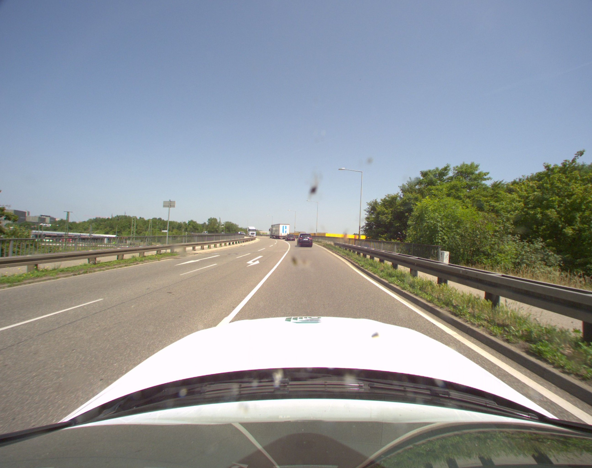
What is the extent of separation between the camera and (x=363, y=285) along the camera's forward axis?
6.39 metres

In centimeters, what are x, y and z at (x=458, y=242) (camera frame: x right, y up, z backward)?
(652, -41, -911)

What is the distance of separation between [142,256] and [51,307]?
8240mm

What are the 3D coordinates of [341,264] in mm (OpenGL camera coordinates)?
(2071, -1567, -11232)

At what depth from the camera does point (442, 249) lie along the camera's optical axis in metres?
10.7

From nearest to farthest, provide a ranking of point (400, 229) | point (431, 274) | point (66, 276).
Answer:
point (431, 274), point (66, 276), point (400, 229)

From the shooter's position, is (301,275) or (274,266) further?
(274,266)

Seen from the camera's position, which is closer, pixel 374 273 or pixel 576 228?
pixel 374 273

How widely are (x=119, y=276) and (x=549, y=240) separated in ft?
61.3

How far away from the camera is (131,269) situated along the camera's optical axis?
9426 millimetres

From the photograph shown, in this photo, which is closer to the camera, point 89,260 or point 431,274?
point 431,274

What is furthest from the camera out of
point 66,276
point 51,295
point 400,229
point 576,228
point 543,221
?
point 400,229

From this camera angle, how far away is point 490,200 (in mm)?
16201

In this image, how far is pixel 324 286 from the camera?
6.53 metres

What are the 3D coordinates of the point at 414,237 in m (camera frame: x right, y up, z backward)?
(6.59, -0.29, -12.78)

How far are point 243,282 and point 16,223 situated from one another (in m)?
14.9

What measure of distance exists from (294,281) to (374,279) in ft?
8.66

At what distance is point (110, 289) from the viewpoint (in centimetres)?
628

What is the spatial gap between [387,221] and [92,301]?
2110cm

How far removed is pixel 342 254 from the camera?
1467 centimetres

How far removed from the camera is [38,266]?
298 inches

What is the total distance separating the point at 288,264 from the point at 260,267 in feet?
4.64

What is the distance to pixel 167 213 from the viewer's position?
1404cm
